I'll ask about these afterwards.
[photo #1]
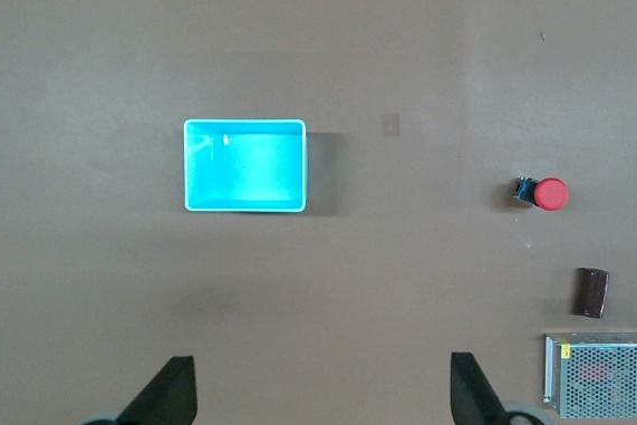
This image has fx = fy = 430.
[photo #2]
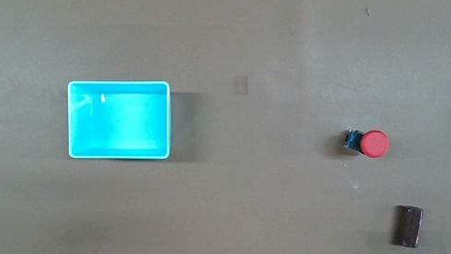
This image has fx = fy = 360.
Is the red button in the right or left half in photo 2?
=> right
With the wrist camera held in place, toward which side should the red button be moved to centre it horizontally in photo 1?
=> left
